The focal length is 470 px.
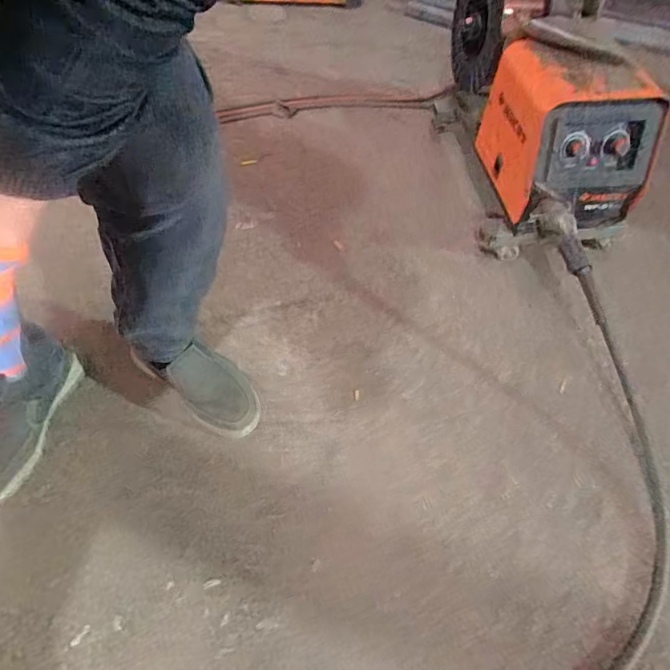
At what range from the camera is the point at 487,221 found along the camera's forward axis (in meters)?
0.929

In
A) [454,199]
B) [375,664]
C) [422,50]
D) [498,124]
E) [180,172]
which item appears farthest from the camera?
[422,50]

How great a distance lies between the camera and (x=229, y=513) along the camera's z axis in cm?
69.2

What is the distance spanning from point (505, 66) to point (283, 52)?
0.772 metres

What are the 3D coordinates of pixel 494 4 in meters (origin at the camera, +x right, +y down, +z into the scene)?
(0.306, -0.636, 0.889)

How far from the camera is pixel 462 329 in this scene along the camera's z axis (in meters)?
0.867

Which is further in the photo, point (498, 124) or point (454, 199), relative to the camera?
point (454, 199)

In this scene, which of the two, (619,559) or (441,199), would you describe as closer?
(619,559)

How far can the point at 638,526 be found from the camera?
0.662 m

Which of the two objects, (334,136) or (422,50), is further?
(422,50)

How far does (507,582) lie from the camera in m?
0.636

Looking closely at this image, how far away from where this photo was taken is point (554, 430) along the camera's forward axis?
29.90 inches

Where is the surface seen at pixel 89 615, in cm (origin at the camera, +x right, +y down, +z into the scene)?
(-31.7, 36.2, 62.1)

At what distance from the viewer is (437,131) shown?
3.856 feet

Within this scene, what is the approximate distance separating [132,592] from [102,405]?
29.4cm

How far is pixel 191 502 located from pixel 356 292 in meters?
0.467

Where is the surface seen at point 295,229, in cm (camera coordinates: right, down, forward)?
(-8.5, -22.7, 100.8)

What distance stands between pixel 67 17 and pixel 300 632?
66.6 cm

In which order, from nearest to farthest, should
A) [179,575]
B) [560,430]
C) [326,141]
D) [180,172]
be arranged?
[180,172]
[179,575]
[560,430]
[326,141]

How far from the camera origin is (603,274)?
101.5cm

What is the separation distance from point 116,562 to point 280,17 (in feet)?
4.936

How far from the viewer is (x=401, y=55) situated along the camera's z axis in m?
1.449

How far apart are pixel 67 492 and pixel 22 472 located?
0.071m
